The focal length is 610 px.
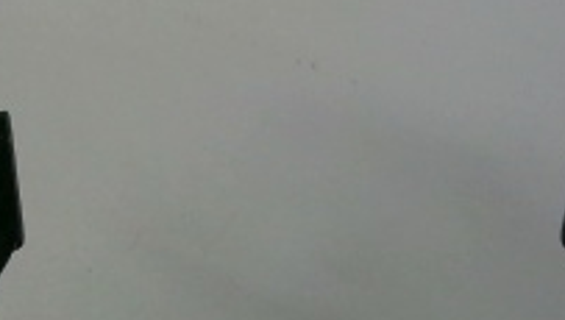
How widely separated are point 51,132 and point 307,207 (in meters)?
0.081

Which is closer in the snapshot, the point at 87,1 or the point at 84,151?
the point at 84,151

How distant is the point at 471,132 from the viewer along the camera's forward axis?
0.180 m

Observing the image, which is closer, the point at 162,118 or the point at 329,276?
the point at 329,276

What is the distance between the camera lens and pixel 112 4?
21.9 centimetres

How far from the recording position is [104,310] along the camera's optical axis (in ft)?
0.476

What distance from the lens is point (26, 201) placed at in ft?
0.537

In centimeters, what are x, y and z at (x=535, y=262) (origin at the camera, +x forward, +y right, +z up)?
(15.4, 6.1, -2.4)

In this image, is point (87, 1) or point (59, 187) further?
point (87, 1)

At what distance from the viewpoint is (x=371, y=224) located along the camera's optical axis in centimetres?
16.1

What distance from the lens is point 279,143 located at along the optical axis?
6.97 inches

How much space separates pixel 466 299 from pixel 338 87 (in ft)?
0.242

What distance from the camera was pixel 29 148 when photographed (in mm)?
176

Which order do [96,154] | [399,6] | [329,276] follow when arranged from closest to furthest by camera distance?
[329,276] → [96,154] → [399,6]

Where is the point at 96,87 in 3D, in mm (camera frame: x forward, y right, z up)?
(191, -61, 23)

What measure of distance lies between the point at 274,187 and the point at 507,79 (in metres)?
0.084

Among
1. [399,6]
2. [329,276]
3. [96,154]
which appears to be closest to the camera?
[329,276]

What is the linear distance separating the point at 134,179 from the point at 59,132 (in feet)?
0.103

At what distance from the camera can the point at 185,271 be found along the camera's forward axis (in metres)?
0.152

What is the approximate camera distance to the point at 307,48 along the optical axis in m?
0.203

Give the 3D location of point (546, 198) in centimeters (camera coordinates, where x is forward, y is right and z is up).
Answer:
(16.6, 6.9, -1.0)

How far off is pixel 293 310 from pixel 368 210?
0.034 m

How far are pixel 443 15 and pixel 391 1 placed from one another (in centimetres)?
1.9
